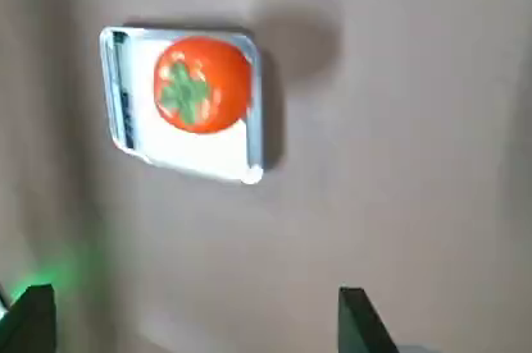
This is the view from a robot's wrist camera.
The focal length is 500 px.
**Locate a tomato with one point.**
(201, 85)

